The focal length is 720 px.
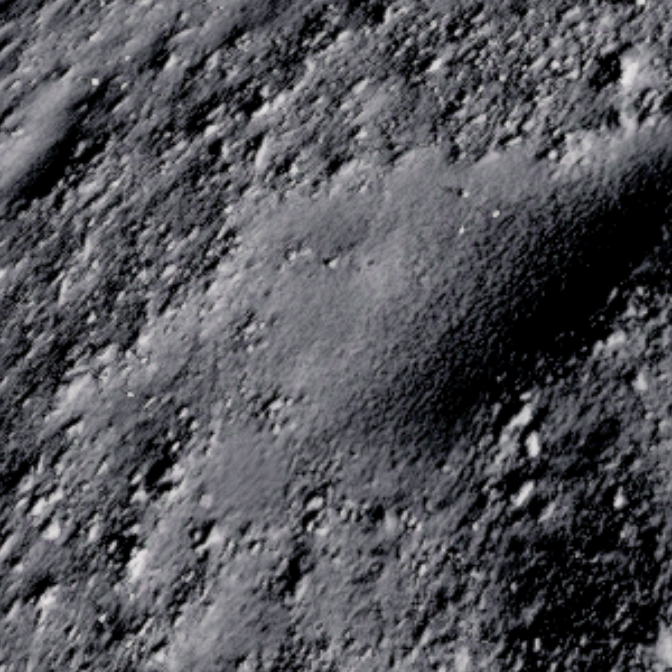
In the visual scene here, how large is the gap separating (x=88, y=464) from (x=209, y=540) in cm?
67

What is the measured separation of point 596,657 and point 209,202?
236 cm

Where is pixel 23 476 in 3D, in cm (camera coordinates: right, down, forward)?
(-115, 50, 287)

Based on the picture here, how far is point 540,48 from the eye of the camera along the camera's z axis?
275 cm

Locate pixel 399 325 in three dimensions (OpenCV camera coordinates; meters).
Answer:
(0.22, -0.05, 2.38)

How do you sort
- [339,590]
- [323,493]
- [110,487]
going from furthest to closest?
[110,487]
[323,493]
[339,590]

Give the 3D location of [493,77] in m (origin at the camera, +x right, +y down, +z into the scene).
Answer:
(0.65, -1.07, 2.79)

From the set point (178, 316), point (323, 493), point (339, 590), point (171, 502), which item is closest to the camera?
point (339, 590)

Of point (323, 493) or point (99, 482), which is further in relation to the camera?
point (99, 482)

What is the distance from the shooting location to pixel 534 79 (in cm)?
267

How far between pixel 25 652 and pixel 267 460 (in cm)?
95

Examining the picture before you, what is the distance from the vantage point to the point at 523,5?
2934 mm

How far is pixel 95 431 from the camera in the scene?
111 inches

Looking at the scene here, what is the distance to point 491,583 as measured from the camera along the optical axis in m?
1.85

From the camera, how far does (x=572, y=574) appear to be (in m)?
1.77

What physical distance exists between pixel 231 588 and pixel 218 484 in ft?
1.10

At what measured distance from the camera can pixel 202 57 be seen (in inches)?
157

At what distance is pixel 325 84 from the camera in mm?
3298

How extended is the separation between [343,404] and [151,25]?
3.32 m

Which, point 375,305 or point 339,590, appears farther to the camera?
point 375,305

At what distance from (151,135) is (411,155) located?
1.65m

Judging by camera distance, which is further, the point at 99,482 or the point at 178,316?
the point at 178,316

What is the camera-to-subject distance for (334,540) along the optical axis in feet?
6.96
